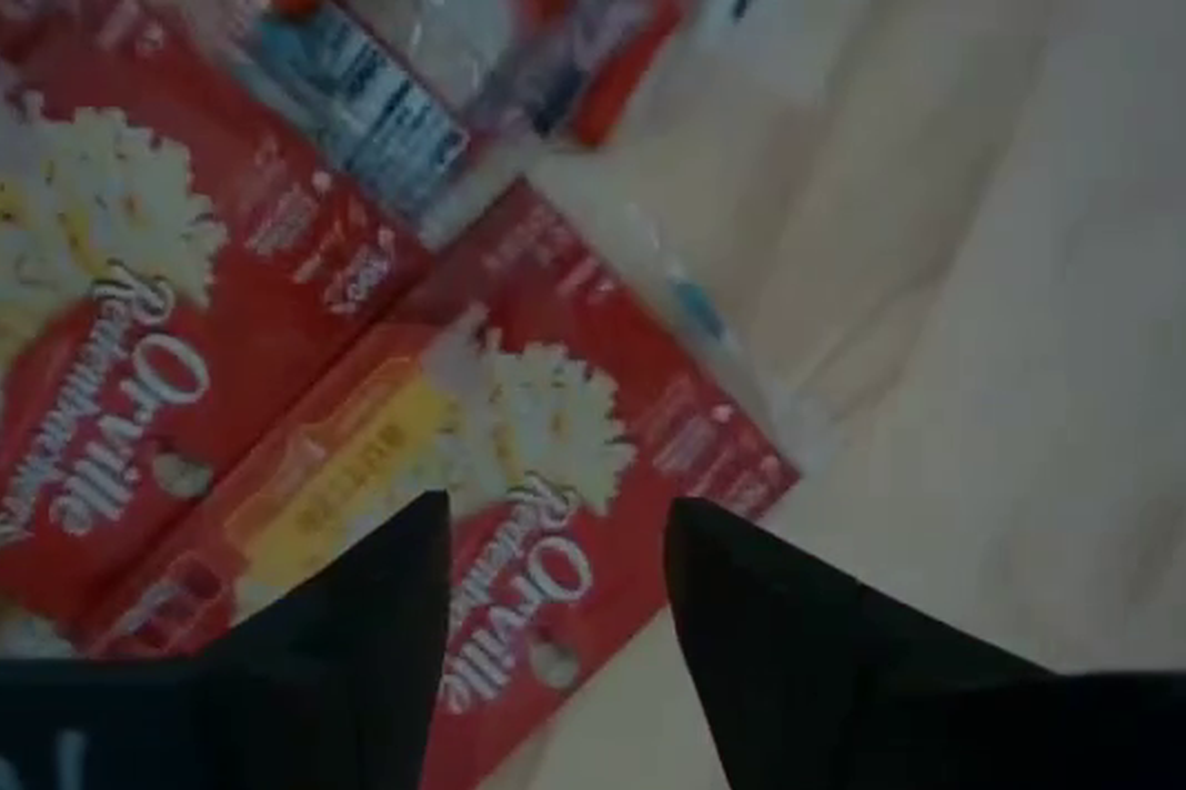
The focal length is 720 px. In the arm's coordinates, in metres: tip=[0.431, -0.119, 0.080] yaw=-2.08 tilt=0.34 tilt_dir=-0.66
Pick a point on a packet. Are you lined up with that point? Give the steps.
Packet: at (105, 269)
Going straight down, the gripper lands at: (524, 472)
Offset right in the picture ≈ -0.106 m
Offset up in the picture ≈ 0.053 m
Picture right, in the arm's axes = (cos(yaw), sin(yaw)) = (cos(-2.08), sin(-2.08)) = (-0.487, -0.873)
Picture up, in the arm's axes = (-sin(yaw), cos(yaw)) = (0.873, -0.487)
Move = offset right × picture right + offset up × picture up = -0.106 × (-0.487, -0.873) + 0.053 × (0.873, -0.487) = (0.098, 0.067) m
Target = tip + move = (0.431, -0.119) + (0.098, 0.067) = (0.529, -0.052) m
Length of the move = √(0.098² + 0.067²) = 0.119 m
Lined up (within 0.02 m)? 0.119 ≥ 0.02, so no
